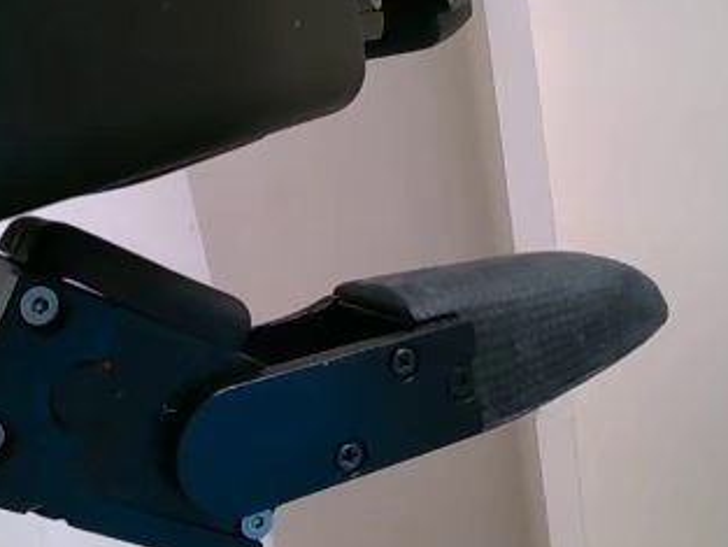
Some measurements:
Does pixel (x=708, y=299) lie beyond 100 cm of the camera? No.
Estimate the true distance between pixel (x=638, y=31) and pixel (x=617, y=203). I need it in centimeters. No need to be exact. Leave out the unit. 8
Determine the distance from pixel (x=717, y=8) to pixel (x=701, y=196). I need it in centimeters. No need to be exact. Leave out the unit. 9
